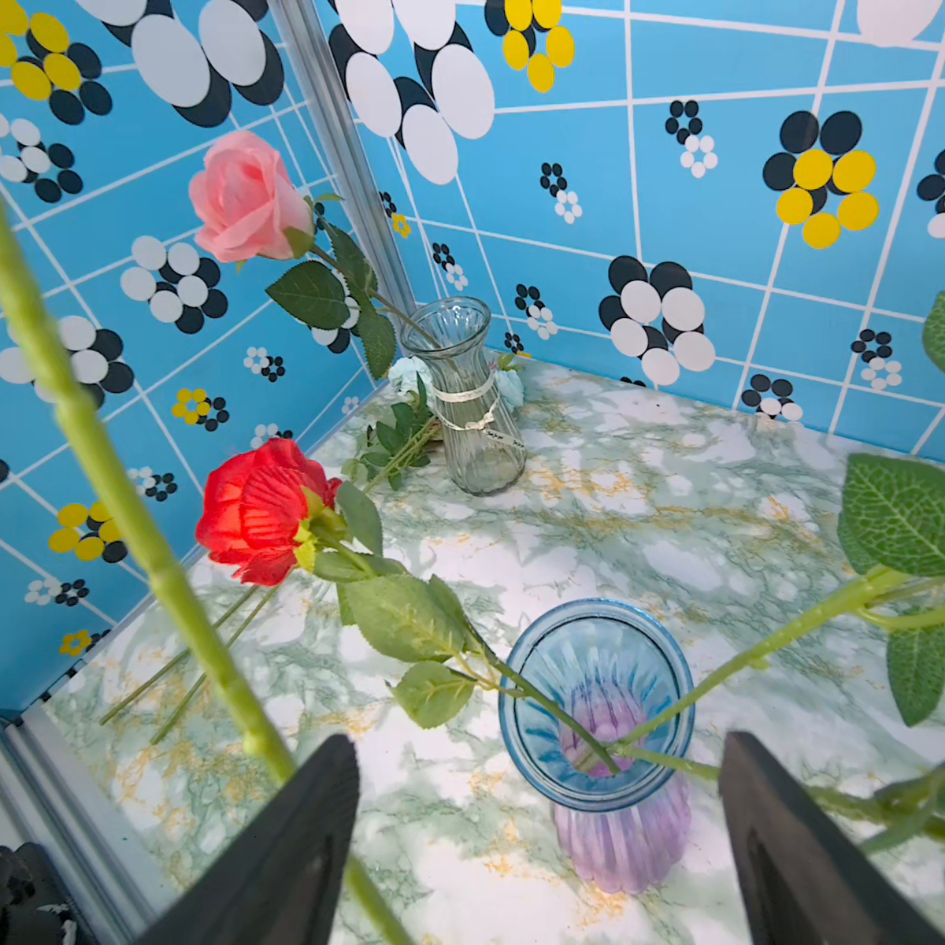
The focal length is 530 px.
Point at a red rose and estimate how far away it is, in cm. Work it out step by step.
Pixel: (256, 509)
Opposite edges: (213, 472), (297, 533)
Size in pixels = sqrt((297 - 213)**2 + (533 - 472)**2) = 104 px
Actual size ~ 5.5 cm
Distance = focal length * actual size / size in pixels = 530 * 5.5 / 104 = 28.0 cm
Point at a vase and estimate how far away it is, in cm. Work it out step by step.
Pixel: (482, 447)
Opposite edges: (438, 300), (488, 494)
Size in pixels = sqrt((488 - 438)**2 + (494 - 300)**2) = 200 px
Actual size ~ 22.8 cm
Distance = focal length * actual size / size in pixels = 530 * 22.8 / 200 = 60.4 cm
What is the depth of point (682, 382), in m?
0.722
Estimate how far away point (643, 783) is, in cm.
24.8
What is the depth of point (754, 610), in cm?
52.5
